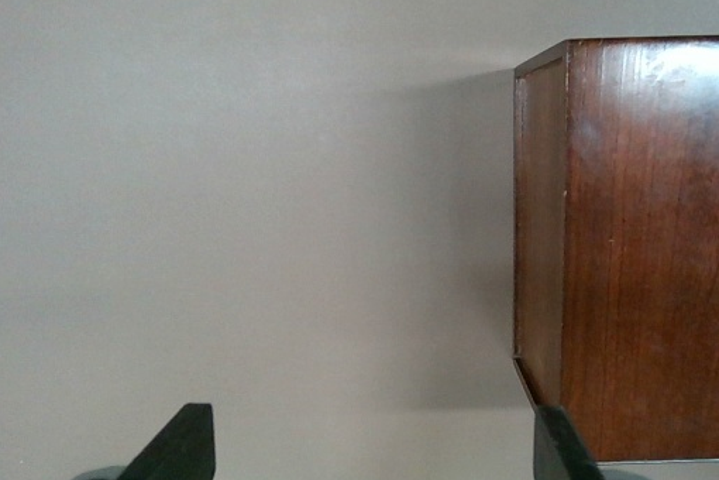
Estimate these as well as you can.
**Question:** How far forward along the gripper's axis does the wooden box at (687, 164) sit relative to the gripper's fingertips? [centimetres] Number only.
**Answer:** 25.7

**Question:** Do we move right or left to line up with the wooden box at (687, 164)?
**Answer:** right

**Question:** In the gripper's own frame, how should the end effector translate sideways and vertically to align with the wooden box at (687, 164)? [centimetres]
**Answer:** right 22.2, up 8.8

